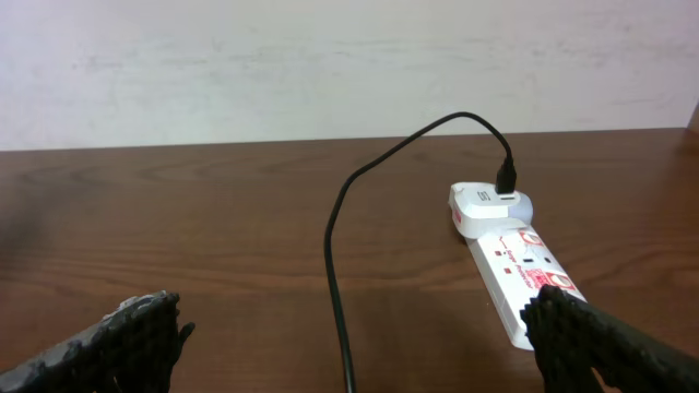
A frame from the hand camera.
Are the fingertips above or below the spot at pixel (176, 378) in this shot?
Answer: above
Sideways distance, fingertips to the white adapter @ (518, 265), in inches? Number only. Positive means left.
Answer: -5.6
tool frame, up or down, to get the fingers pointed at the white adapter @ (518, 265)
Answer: down
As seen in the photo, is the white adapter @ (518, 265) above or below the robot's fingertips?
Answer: above
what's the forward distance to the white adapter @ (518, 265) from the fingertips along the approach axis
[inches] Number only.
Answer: 6.9
